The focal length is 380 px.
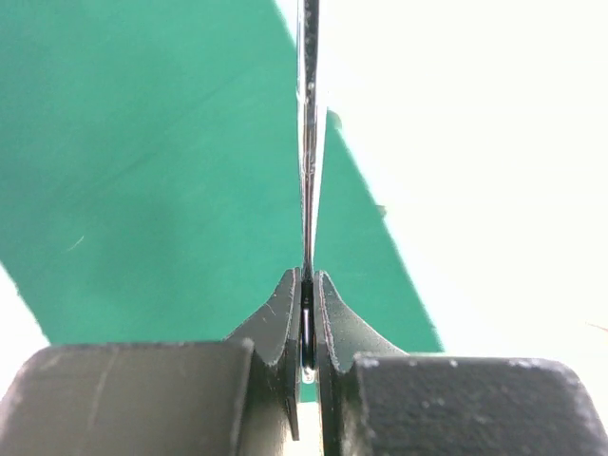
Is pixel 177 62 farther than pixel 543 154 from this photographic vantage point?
Yes

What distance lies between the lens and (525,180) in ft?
0.794

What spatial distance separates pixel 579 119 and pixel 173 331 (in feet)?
1.398

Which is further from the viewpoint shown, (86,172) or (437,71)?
(86,172)

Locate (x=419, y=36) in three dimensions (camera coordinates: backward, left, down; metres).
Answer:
(-0.238, -0.069, -0.127)

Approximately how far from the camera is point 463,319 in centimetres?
29.1

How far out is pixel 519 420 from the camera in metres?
0.030

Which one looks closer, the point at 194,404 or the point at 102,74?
the point at 194,404

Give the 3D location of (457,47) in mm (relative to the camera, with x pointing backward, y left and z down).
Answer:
(-232, -91, -117)

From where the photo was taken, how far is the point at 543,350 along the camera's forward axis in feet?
0.900

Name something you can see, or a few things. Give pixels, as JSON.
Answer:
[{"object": "thin steel instrument", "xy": [309, 142]}]

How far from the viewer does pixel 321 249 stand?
0.316m

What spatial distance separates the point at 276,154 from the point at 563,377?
0.285 meters

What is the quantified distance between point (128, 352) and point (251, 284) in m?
0.333

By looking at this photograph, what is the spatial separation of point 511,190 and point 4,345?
30.92 inches

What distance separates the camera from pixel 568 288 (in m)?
0.253

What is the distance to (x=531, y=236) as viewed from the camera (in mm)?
251

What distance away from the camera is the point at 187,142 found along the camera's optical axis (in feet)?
1.094
